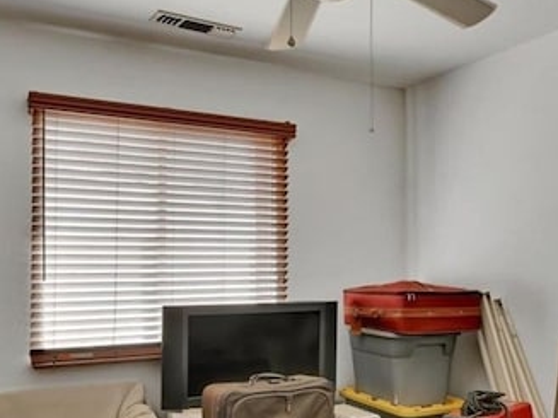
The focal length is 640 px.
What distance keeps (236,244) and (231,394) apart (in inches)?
43.5

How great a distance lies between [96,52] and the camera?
330cm

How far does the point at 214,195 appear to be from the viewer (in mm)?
3495

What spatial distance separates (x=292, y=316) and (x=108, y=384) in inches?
37.3

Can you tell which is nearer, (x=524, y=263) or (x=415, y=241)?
(x=524, y=263)

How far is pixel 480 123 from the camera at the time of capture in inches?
138

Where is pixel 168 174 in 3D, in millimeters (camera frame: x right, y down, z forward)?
(-566, -169, 3387)

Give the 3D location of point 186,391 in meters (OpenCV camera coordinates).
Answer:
(-0.43, 0.86, 3.01)

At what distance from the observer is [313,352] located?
328 cm

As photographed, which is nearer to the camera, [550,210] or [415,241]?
[550,210]

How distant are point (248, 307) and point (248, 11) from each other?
4.52ft

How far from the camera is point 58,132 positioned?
319cm

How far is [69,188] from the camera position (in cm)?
317

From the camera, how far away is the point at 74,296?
10.3ft

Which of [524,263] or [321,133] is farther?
[321,133]

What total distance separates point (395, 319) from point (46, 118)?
191 cm

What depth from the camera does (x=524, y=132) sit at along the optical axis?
322 centimetres

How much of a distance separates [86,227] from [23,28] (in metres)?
0.96

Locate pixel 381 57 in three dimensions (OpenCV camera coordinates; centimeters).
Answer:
(56, -81, 352)

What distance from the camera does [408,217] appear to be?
403cm

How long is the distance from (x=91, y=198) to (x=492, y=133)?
2.10 metres
